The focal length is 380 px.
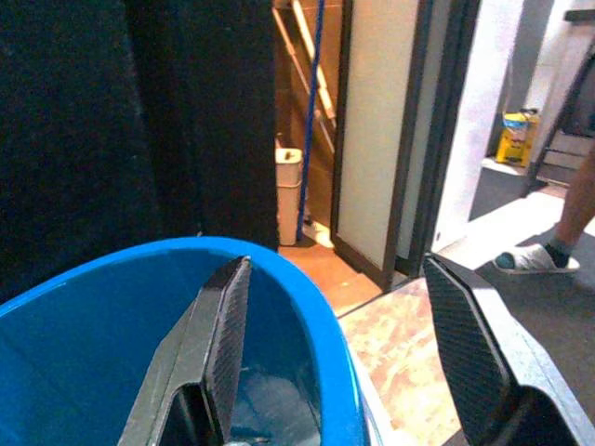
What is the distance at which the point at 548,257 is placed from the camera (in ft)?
3.904

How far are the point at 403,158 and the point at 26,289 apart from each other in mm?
876

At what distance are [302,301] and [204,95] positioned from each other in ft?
0.751

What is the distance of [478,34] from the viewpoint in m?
0.948

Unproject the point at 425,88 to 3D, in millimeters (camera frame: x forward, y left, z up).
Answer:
(956, -327, 335)

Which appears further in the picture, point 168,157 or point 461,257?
point 461,257

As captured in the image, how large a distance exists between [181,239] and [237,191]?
12.7 centimetres

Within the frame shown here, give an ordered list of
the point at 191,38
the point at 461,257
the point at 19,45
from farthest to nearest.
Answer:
the point at 461,257, the point at 191,38, the point at 19,45

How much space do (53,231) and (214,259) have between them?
0.480ft

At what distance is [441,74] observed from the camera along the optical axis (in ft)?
3.152

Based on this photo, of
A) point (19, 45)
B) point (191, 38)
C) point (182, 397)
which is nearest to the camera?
point (182, 397)

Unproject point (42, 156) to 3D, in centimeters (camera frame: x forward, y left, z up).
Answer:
(27.6, 18.7, 4.7)

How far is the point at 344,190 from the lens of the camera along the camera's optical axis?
50.17 inches

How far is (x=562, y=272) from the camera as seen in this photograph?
120.8 cm

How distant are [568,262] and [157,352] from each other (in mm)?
1453

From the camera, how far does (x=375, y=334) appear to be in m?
0.974

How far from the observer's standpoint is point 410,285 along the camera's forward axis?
1.156m

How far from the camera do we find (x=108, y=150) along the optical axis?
11.90 inches

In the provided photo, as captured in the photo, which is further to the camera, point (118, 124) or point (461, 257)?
point (461, 257)

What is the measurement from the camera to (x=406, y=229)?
1139 millimetres

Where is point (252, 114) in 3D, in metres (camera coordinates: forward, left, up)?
(0.376, 0.044, 0.105)

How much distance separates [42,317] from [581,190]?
131.0 cm

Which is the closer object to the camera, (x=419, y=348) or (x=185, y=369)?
(x=185, y=369)
